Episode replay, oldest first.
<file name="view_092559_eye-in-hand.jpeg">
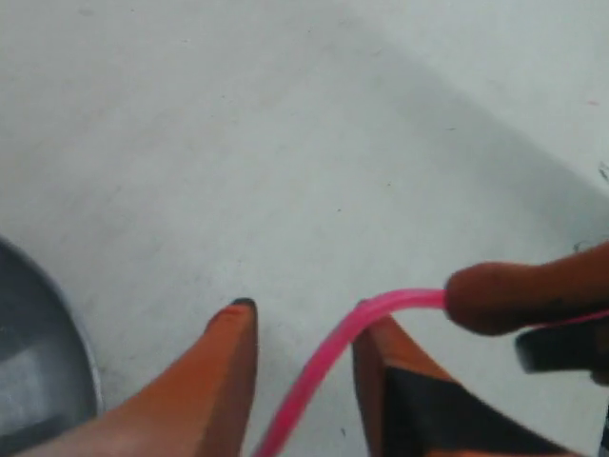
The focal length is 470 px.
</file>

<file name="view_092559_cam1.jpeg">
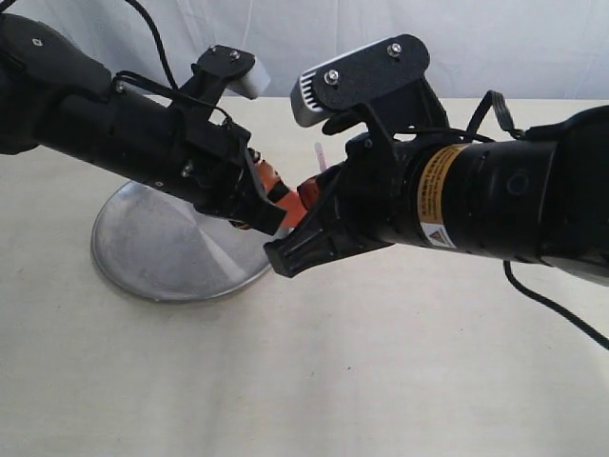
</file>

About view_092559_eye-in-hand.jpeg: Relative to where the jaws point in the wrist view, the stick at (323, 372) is 109 mm down.
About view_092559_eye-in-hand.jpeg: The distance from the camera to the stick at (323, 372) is 265 mm.
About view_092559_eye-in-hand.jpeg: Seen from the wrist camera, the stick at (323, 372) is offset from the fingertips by 10 mm right.
